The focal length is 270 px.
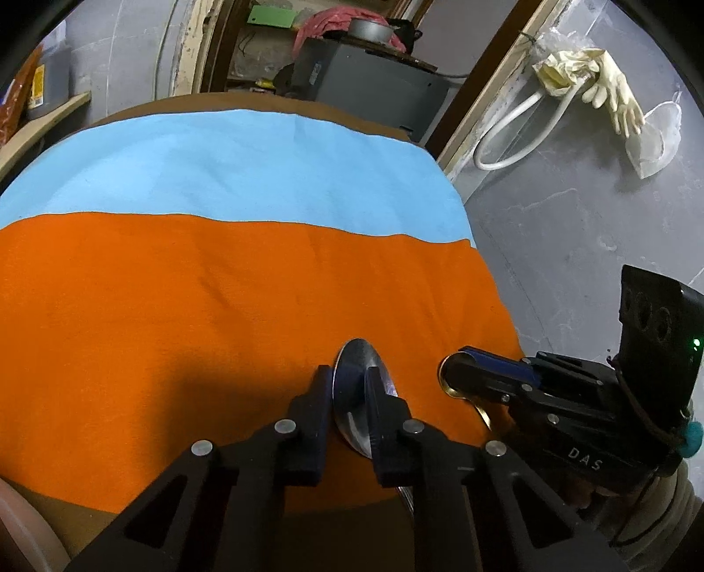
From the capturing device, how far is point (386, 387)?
0.405 ft

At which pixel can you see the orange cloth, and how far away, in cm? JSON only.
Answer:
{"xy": [198, 308], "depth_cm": 10.9}

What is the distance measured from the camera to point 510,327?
19.7 centimetres

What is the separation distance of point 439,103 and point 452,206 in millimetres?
951

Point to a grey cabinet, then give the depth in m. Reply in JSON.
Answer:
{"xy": [373, 79], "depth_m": 0.675}

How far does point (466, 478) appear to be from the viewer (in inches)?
2.44

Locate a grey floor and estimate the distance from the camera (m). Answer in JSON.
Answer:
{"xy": [571, 229], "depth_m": 0.458}

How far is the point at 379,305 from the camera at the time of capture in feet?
0.50

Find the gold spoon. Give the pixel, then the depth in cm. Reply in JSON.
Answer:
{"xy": [478, 408], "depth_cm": 14.2}

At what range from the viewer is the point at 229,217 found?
0.14 m

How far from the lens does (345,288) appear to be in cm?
14.8

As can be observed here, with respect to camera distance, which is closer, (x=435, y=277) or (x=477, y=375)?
(x=477, y=375)

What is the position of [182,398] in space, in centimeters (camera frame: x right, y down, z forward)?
(-6.5, 3.6, 8.8)

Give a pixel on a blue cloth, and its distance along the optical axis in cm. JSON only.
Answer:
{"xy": [229, 172], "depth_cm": 15.7}

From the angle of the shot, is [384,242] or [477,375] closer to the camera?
[477,375]

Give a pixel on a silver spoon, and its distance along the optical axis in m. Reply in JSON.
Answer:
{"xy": [352, 392], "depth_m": 0.113}

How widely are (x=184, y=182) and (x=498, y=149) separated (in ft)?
2.61

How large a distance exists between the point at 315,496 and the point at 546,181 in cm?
77.5

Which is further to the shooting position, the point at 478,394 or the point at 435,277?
the point at 435,277

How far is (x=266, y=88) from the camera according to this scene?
111.3cm

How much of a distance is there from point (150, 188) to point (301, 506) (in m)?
0.19

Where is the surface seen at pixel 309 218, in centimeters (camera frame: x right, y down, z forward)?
(-2.4, -5.6, 16.4)

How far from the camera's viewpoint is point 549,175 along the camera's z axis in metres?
0.49
